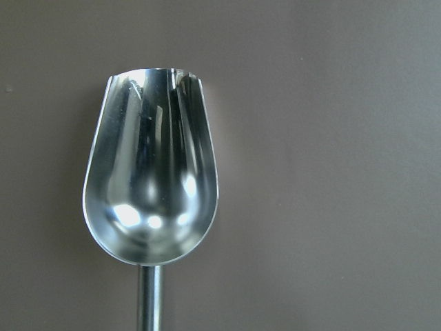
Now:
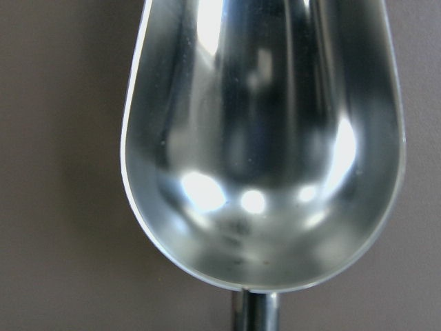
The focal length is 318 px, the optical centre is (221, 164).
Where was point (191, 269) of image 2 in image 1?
[118, 256]
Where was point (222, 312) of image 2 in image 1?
[148, 290]
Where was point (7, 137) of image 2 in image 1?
[27, 182]
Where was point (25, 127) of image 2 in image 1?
[37, 177]
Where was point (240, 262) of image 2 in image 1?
[147, 253]
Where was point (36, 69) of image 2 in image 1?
[44, 146]
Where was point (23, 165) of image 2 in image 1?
[34, 199]
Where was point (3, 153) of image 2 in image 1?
[24, 191]
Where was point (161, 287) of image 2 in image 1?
[112, 273]
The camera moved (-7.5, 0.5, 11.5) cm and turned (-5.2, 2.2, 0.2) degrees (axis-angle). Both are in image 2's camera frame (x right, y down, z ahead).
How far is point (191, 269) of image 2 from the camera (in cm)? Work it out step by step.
Same point in image 1: (118, 256)
Lens distortion: small
Corrected for the turn = (118, 256) rotated by (5.2, -2.2, -0.2) degrees = (107, 227)
Disparity in x = 107 - 191 = -84 px
Pixels from centre = 107 - 221 = -114 px
Depth = (focal length * move right - pixels from centre * move ahead) / disparity = (318 * (-7.5) - (-114) * 11.5) / (-84) = (-2385 - (-1311)) / (-84) = -1074 / (-84) = 12.8 cm
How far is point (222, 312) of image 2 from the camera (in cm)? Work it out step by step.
Same point in image 1: (148, 290)
Lens distortion: small
Corrected for the turn = (148, 290) rotated by (5.2, -2.2, -0.2) degrees = (138, 259)
Disparity in x = 138 - 222 = -84 px
Pixels from centre = 138 - 221 = -83 px
Depth = (focal length * move right - pixels from centre * move ahead) / disparity = (318 * (-7.5) - (-83) * 11.5) / (-84) = (-2385 - (-954.5)) / (-84) = -1430.5 / (-84) = 17.0 cm
